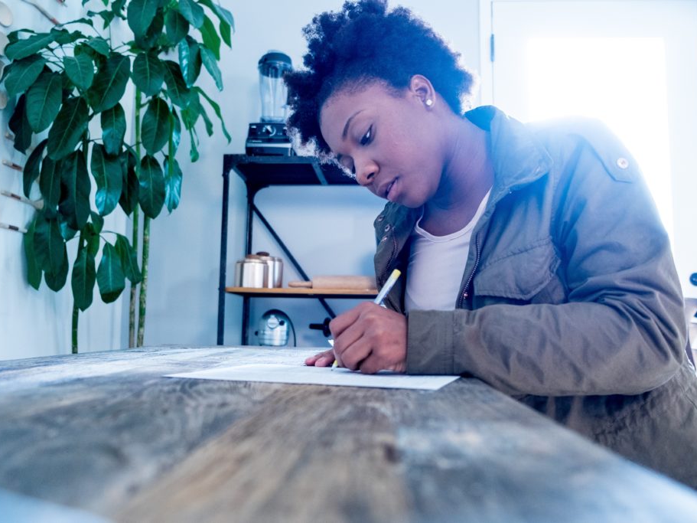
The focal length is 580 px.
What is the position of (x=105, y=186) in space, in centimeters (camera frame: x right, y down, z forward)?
(-87, -27, 207)

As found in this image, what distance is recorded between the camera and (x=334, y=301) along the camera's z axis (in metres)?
2.74

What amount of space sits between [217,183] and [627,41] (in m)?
2.12

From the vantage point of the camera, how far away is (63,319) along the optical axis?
2.37m

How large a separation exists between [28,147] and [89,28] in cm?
80

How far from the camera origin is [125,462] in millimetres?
243

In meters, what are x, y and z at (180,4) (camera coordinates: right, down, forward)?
(-0.59, -0.90, 2.03)

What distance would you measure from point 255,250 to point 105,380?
228 cm

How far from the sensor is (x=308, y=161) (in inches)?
93.4

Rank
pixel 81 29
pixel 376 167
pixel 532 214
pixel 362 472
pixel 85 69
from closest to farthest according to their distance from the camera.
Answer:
pixel 362 472, pixel 532 214, pixel 376 167, pixel 85 69, pixel 81 29

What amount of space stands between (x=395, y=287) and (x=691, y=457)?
565 millimetres

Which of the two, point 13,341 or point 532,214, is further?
point 13,341

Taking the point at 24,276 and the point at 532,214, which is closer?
the point at 532,214

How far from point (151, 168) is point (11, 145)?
0.47m

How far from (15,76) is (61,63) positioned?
42 cm

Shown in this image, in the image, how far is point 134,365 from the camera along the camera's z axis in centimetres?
75

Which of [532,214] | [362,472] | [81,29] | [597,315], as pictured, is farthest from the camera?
[81,29]

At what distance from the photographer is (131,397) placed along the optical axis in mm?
449

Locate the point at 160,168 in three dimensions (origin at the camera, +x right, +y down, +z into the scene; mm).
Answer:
(-727, -358, 2230)

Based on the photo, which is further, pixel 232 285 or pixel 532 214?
pixel 232 285

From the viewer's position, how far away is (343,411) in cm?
39

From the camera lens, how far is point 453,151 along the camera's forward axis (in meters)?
1.08

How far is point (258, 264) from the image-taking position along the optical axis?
7.99 ft
